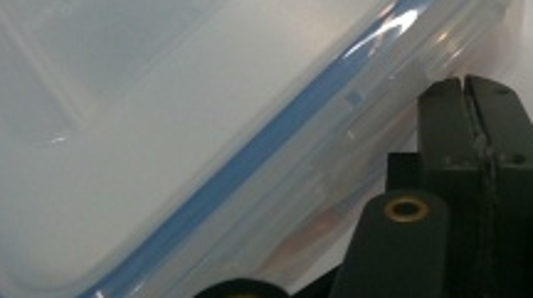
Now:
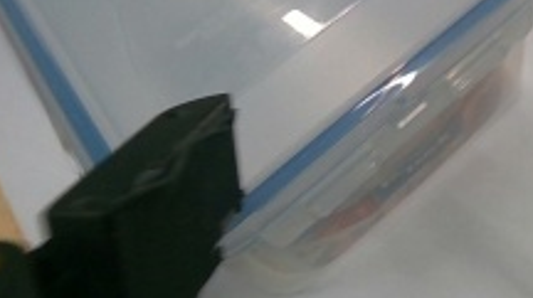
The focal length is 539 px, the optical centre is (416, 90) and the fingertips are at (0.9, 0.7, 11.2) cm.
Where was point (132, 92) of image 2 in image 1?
out of view
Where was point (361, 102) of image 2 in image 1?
[319, 78]
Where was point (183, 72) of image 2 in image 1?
[43, 64]
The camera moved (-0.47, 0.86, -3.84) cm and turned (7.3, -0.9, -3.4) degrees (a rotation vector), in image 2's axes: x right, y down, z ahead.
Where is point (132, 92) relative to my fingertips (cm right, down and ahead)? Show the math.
Same point in image 1: out of view, so can't triangulate
Depth ≈ 13.7 cm
Right of the camera = (x - centre x) × depth / focal length = (132 - 416) × 13.7 / 539 = -7.2 cm
Down from the camera = (y - centre y) × depth / focal length = (92 - 90) × 13.7 / 539 = 0.1 cm
From the fingertips = (right, down, depth) - fingertips = (-7.2, 0.1, 13.7) - (0.9, 0.7, 11.2) = (-8.1, -0.6, 2.5) cm
Would the fingertips close on that exact spot? no
